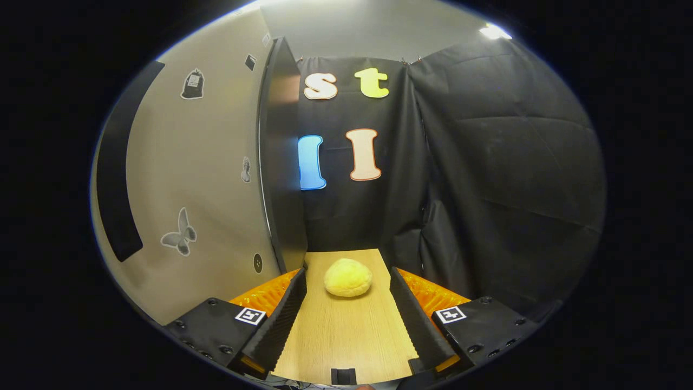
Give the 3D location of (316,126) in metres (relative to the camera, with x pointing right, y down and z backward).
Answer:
(-0.152, -0.394, -0.748)

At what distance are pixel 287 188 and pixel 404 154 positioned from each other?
59.0cm

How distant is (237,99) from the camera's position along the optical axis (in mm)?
191

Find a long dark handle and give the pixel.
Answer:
(116,162)

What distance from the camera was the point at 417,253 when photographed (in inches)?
31.70

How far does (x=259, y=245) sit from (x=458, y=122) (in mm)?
806

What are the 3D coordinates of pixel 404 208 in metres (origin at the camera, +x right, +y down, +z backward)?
(0.281, 0.053, -0.830)

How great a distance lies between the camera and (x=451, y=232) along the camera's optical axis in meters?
0.657

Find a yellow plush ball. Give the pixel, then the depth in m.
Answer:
(347,277), 0.501 m

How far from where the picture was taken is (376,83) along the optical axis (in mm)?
729

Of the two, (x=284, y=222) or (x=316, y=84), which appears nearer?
(x=284, y=222)

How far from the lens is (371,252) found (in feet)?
2.639

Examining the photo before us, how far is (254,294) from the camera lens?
8.8 cm

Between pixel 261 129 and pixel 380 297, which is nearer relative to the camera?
pixel 261 129

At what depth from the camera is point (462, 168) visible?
0.571 metres

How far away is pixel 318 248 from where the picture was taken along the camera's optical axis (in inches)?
35.18

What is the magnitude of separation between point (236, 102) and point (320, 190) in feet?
2.109

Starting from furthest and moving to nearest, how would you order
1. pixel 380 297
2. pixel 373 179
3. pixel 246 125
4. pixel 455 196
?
1. pixel 373 179
2. pixel 455 196
3. pixel 380 297
4. pixel 246 125

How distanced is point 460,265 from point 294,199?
2.440 ft
